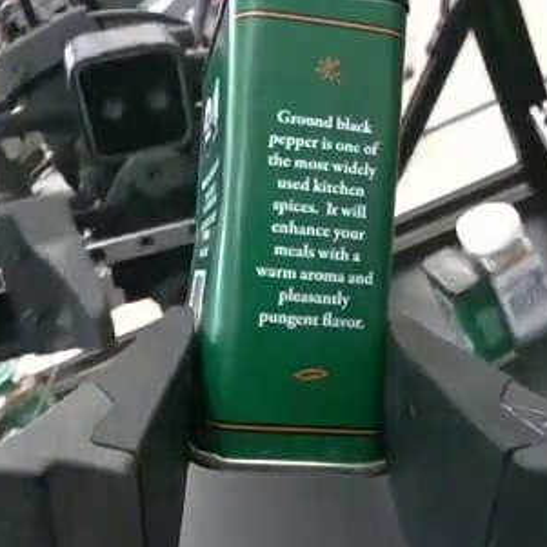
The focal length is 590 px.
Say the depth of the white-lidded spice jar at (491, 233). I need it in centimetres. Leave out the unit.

44.5

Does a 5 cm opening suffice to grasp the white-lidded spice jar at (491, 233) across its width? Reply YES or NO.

YES

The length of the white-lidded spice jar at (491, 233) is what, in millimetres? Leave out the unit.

116

